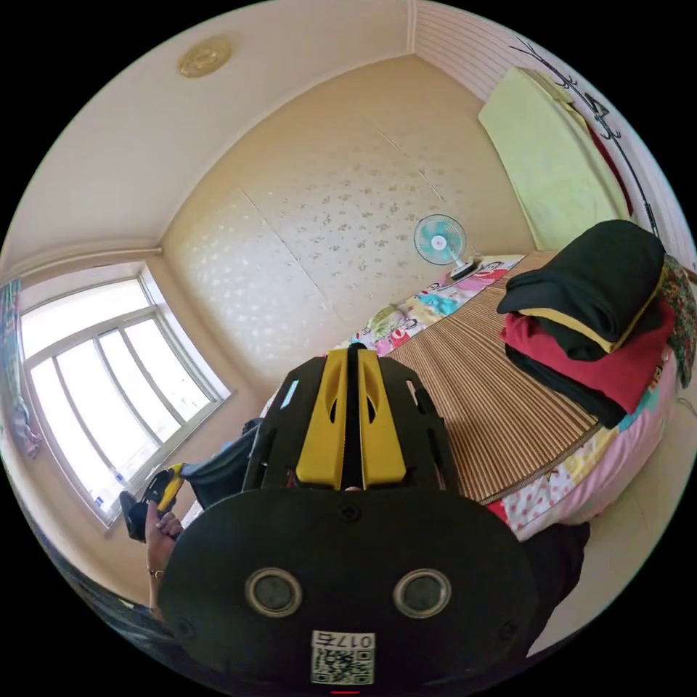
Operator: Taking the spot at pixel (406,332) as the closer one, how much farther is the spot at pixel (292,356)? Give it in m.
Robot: 0.8
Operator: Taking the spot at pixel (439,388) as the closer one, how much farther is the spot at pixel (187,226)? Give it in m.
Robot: 0.9
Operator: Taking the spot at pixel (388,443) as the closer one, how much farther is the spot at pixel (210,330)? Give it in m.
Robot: 1.9
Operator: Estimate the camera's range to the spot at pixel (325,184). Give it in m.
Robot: 1.4
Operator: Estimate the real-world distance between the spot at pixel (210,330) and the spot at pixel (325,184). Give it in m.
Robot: 1.9
